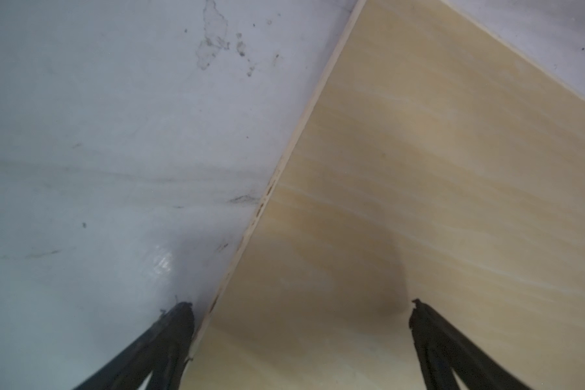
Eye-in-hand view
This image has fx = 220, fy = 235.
offset from gripper axis to the pale plywood board @ [447, 190] - 2.9 inches right, 1.4 inches up
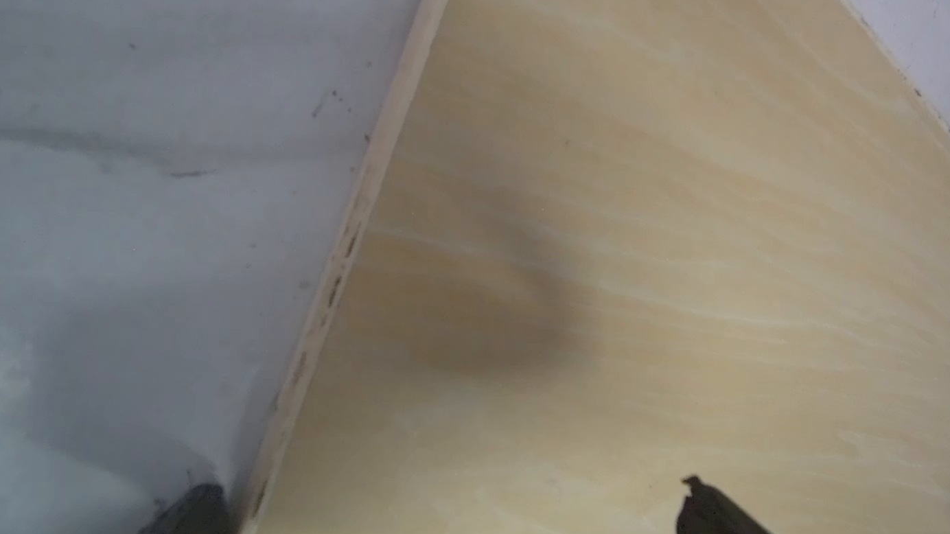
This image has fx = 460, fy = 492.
offset from gripper axis to the pale plywood board @ [693, 258] - 2.7 inches right, 1.0 inches up
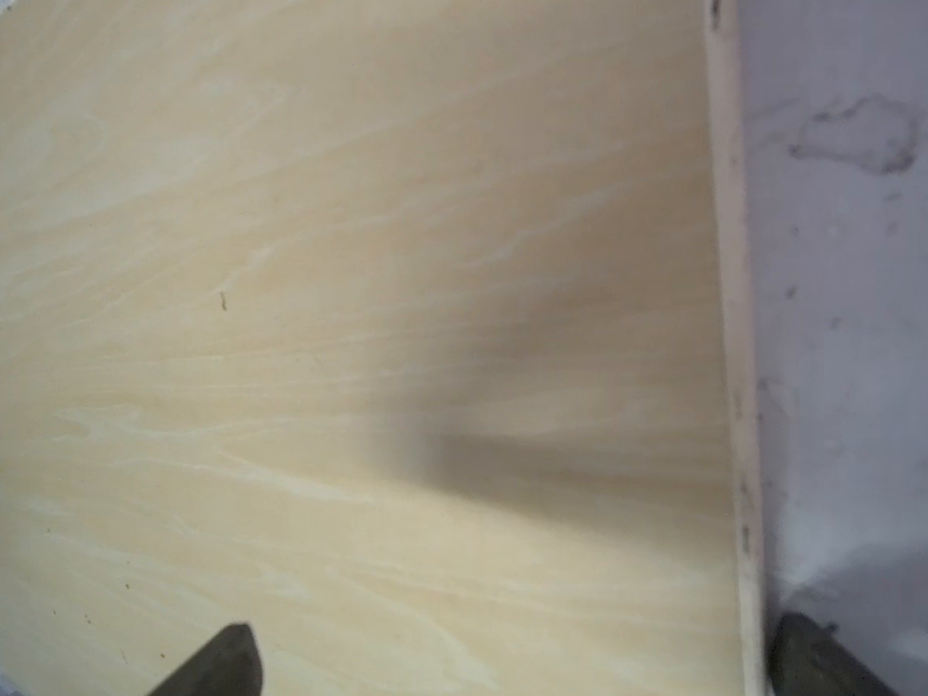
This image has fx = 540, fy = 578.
offset from gripper axis to the pale plywood board @ [275, 232] - 2.1 inches left, 2.1 inches up
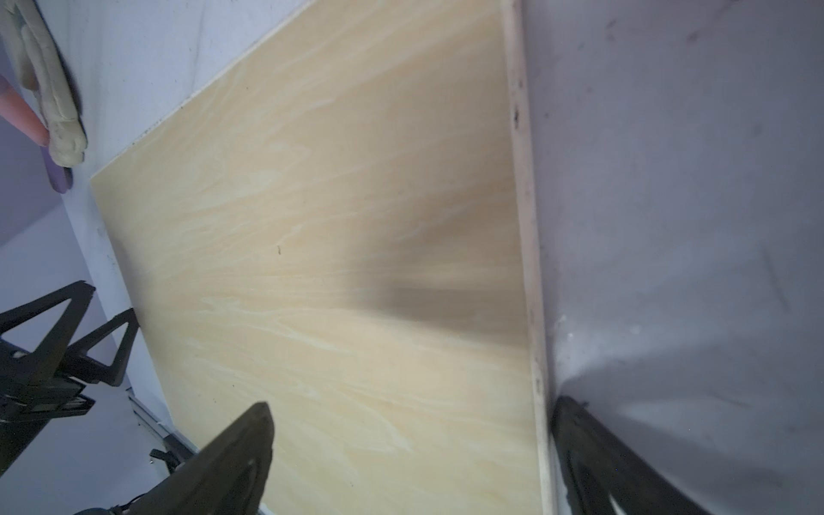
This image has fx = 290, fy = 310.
offset from gripper axis to the pale plywood board @ [310, 211] - 1.7 inches left, 1.8 inches up
